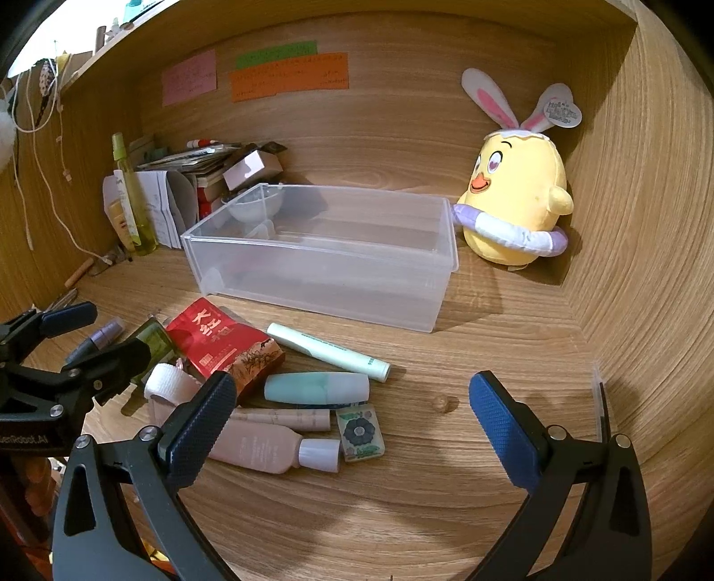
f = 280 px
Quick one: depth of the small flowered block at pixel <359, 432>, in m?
The small flowered block at pixel <359, 432> sits 0.157 m from the camera.
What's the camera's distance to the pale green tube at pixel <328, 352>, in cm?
The pale green tube at pixel <328, 352> sits 20.8 cm from the camera.
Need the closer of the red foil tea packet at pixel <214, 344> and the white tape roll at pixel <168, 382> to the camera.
Comparing how far the red foil tea packet at pixel <214, 344> and the white tape roll at pixel <168, 382> are from the camera, the nearer is the white tape roll.
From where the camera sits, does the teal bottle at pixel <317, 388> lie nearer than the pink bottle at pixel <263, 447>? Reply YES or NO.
NO
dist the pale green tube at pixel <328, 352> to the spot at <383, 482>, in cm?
The actual distance between the pale green tube at pixel <328, 352> and the spot at <383, 482> is close to 10.5 cm.
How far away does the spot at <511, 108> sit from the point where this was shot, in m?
The spot at <511, 108> has a depth from the camera of 0.284 m.
